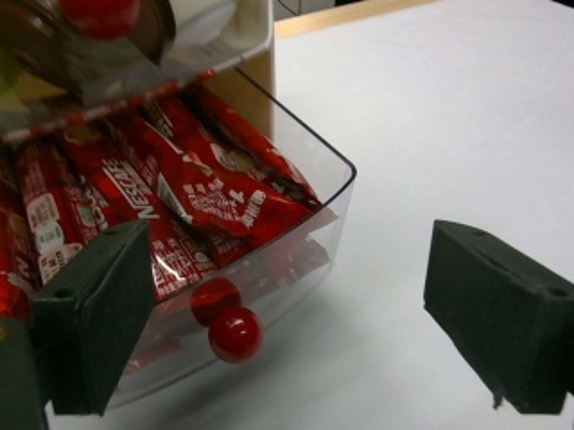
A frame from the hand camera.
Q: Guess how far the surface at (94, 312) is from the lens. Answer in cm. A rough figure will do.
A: 6 centimetres.
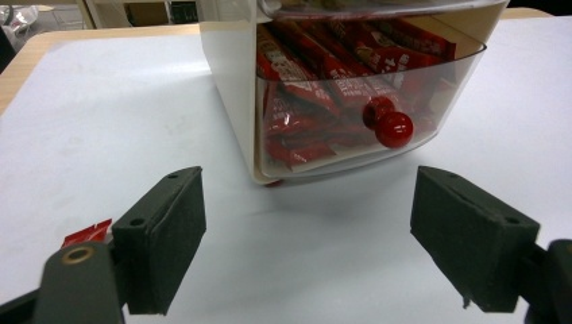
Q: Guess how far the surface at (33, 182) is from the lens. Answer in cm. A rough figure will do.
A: 17 centimetres.
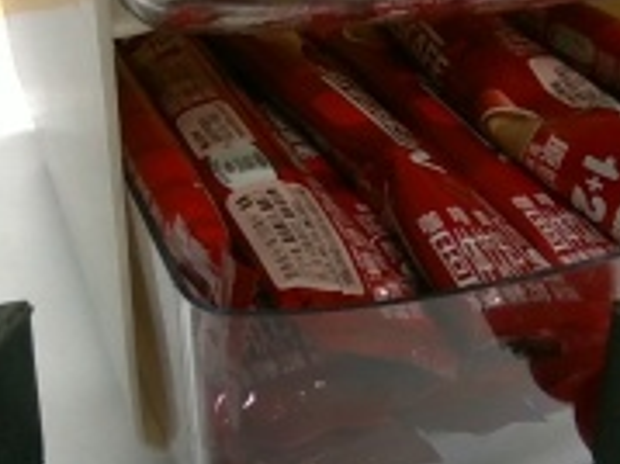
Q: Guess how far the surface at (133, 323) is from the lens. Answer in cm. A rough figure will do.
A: 10 centimetres.
